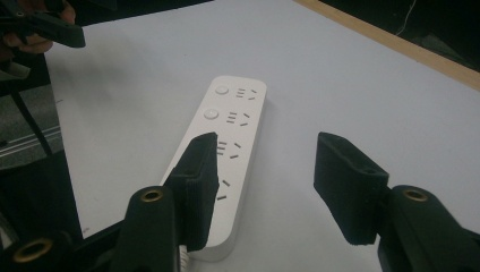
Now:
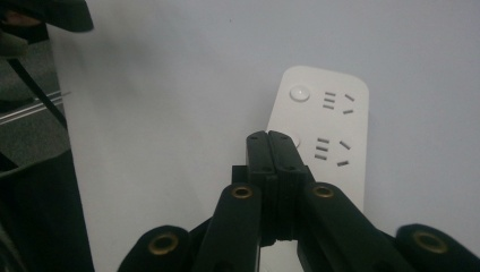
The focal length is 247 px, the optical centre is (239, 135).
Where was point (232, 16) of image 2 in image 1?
[187, 52]
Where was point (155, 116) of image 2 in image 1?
[126, 112]
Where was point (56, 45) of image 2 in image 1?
[53, 71]
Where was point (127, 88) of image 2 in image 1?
[106, 97]
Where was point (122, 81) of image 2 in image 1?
[103, 92]
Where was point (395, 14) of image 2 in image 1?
[301, 49]
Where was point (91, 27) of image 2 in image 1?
[84, 45]
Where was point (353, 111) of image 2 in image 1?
[255, 98]
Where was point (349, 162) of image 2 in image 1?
[247, 123]
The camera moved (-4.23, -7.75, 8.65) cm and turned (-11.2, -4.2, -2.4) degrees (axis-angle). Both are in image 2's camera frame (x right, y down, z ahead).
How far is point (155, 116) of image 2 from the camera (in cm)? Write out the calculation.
Match in image 1: (126, 112)
Lens distortion: small
Corrected for the turn = (126, 112) rotated by (11.2, 4.2, 2.4) degrees = (145, 59)
Shift in y = 59 - 116 = -57 px
Pixels from centre = 59 - 135 = -76 px
Depth = (focal length * move down - pixels from centre * move ahead) / shift = (247 * (-7.75) - (-76) * 8.65) / (-57) = (-1914.25 - (-657.4)) / (-57) = -1256.85 / (-57) = 22.0 cm
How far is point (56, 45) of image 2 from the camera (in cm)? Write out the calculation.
Match in image 1: (53, 71)
Lens distortion: small
Corrected for the turn = (53, 71) rotated by (11.2, 4.2, 2.4) degrees = (71, 13)
Shift in y = 13 - 45 = -32 px
Pixels from centre = 13 - 135 = -122 px
Depth = (focal length * move down - pixels from centre * move ahead) / shift = (247 * (-7.75) - (-122) * 8.65) / (-32) = (-1914.25 - (-1055.3)) / (-32) = -858.95 / (-32) = 26.8 cm
